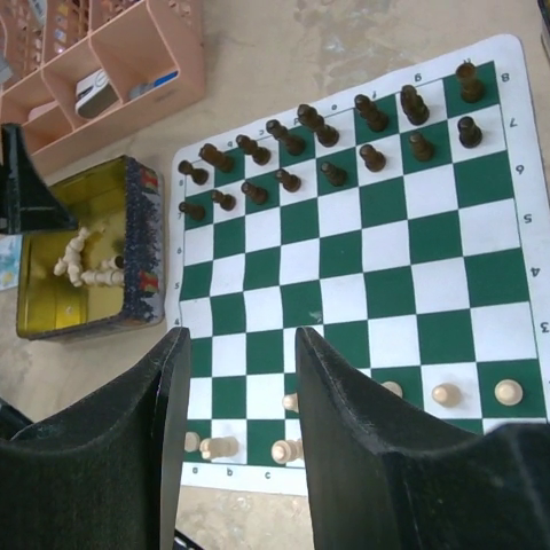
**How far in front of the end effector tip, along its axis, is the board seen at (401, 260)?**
0.166 m

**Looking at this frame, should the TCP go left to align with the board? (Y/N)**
N

